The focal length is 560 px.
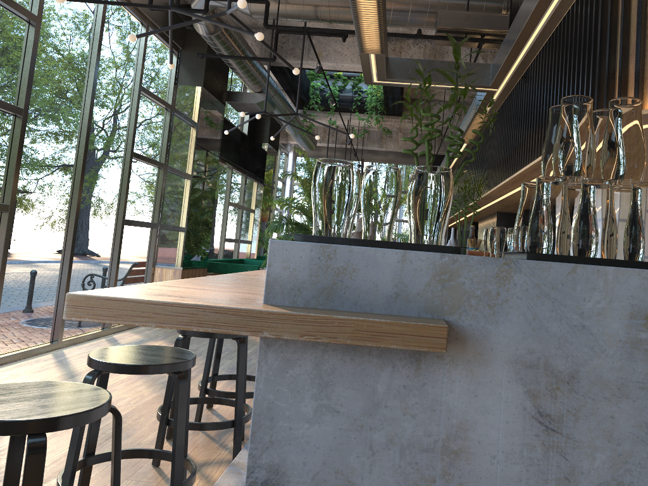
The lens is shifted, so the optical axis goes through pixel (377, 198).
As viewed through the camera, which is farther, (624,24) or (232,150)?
(232,150)

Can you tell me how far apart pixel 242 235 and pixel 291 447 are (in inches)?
419

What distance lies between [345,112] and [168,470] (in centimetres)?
948

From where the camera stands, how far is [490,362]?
1.28 metres

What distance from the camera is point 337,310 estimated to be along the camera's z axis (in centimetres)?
129

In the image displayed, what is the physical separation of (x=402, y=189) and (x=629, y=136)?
14.5 m

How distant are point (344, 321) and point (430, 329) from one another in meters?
0.18

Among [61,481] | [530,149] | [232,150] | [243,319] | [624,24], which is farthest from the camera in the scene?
[232,150]

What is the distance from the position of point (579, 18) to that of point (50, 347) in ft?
17.9

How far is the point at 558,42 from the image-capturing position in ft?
14.2

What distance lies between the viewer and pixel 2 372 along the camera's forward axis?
448 cm

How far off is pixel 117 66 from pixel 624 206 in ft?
20.4

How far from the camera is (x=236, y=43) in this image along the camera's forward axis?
697cm

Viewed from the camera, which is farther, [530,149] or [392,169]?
[530,149]

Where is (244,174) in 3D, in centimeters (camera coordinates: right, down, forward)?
(-275, -48, 1161)

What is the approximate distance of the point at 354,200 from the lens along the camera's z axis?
1478 mm

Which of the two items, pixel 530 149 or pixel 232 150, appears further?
pixel 232 150

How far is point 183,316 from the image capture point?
1.19m

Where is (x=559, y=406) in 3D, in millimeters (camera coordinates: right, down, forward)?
(410, 469, 1264)

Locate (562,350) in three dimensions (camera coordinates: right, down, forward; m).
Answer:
(0.42, 0.35, 1.28)

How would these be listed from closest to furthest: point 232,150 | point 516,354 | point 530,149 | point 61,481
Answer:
1. point 516,354
2. point 61,481
3. point 530,149
4. point 232,150

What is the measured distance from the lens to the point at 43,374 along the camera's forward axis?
4.51 metres

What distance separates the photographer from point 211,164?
8368 millimetres
